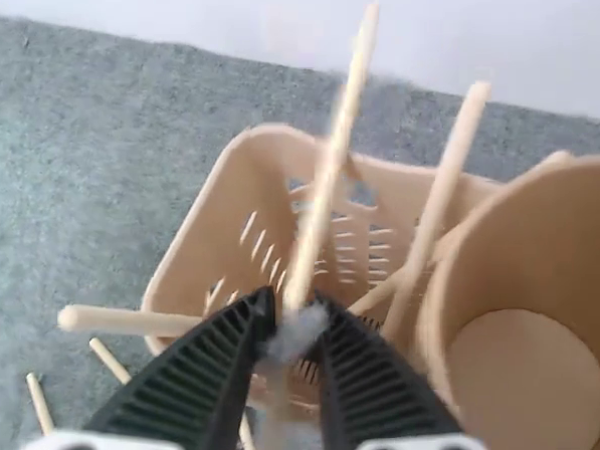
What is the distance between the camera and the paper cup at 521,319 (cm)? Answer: 16 centimeters
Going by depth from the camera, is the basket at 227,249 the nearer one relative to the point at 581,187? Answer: no
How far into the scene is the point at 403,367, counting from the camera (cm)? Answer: 10 centimeters
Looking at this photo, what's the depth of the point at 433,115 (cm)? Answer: 32 centimeters
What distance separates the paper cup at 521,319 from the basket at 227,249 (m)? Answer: 0.11 meters
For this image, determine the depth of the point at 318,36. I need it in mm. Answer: 319 millimeters
